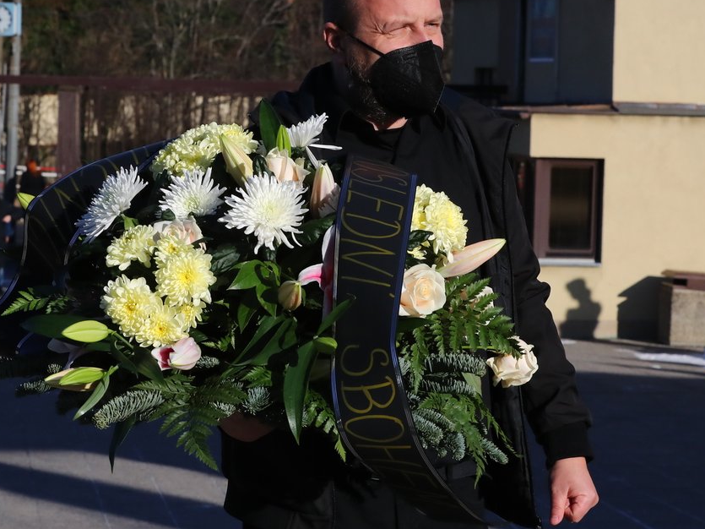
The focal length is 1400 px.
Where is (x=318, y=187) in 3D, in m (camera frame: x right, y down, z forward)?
(-0.07, -0.15, 2.73)

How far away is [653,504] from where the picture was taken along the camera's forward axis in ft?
26.0

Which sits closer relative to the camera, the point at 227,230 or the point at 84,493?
the point at 227,230

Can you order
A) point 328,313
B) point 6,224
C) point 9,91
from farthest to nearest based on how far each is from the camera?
point 9,91 → point 6,224 → point 328,313

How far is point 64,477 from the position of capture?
26.7 feet

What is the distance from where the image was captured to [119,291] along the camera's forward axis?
101 inches

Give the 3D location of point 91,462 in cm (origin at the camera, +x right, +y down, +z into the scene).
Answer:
(-160, 121, 858)

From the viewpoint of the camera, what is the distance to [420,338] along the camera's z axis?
8.78 ft

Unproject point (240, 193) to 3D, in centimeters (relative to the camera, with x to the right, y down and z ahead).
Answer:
(-22, -14, 274)

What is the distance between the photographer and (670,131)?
59.9 feet

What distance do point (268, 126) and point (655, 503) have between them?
566 cm

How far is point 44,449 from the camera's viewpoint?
350 inches

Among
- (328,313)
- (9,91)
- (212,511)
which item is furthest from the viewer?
(9,91)

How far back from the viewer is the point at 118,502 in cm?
756

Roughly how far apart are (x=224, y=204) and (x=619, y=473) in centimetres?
654

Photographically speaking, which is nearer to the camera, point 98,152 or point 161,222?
point 161,222

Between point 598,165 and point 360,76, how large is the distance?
1561cm

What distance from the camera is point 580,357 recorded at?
15.8 metres

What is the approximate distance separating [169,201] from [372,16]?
0.64 metres

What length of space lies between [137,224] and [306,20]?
40.9 metres

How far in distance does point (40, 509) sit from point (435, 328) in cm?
507

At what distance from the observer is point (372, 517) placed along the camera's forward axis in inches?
114

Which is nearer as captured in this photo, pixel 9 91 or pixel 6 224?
pixel 6 224
